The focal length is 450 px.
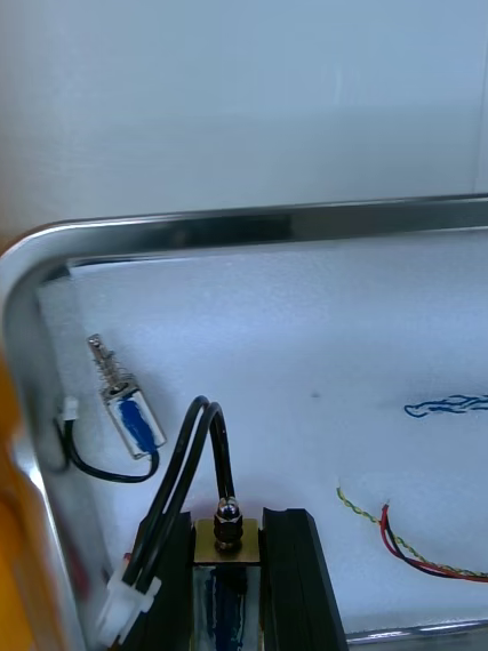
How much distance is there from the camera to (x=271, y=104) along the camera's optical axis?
15.9cm

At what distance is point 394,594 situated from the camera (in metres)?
0.25

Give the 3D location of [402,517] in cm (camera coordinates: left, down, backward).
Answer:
(-8.0, 9.7, -23.0)

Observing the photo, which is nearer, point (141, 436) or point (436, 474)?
point (141, 436)

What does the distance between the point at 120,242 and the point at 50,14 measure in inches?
3.17

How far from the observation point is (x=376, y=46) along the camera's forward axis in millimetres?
156

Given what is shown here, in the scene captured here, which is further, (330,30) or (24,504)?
(24,504)

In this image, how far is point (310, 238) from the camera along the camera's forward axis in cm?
14.7

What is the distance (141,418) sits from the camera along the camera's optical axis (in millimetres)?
178

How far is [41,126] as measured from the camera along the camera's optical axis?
0.15 metres

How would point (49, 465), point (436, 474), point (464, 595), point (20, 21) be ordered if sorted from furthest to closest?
1. point (464, 595)
2. point (436, 474)
3. point (49, 465)
4. point (20, 21)

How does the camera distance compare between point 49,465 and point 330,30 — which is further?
point 49,465

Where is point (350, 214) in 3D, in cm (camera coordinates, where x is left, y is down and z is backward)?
(-3.4, -3.6, -14.6)

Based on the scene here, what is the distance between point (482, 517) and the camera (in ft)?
0.77

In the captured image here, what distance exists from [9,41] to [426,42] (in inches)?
5.68

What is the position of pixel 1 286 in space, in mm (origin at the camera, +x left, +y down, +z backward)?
(79, -13, -143)

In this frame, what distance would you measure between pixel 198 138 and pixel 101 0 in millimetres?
53

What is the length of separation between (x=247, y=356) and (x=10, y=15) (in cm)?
14.8

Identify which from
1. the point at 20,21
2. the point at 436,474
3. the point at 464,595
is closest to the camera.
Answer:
the point at 20,21

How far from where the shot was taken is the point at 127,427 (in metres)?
0.18

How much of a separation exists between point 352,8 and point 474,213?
82 millimetres

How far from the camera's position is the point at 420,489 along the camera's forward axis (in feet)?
0.74

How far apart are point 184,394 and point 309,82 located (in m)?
0.13
